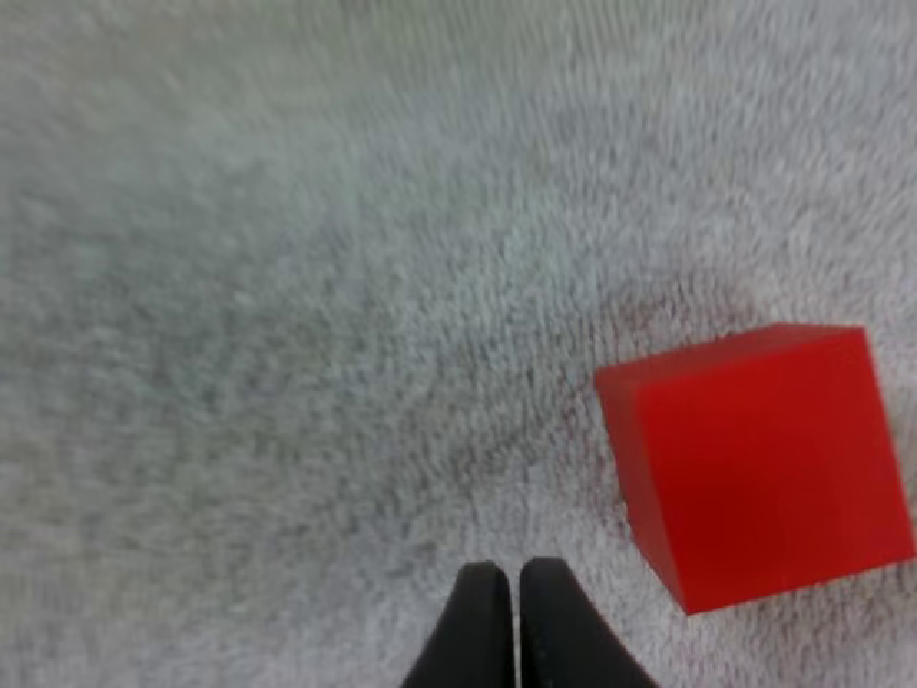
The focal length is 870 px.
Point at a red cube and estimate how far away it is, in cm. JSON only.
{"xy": [760, 479], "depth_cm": 13.6}
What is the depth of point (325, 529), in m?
0.172
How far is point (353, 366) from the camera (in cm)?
17.2
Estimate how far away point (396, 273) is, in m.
0.172
